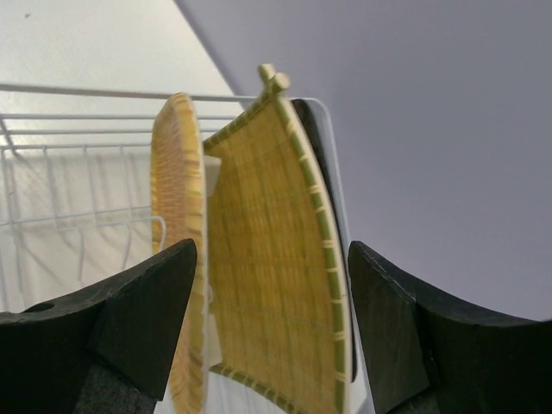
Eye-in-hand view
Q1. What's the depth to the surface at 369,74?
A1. 29.5 cm.

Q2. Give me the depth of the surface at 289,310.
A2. 21.6 cm.

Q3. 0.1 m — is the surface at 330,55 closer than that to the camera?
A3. No.

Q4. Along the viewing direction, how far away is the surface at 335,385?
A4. 17.9 cm.

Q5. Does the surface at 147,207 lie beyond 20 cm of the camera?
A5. Yes.

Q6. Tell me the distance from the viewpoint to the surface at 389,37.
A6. 26.4 cm.

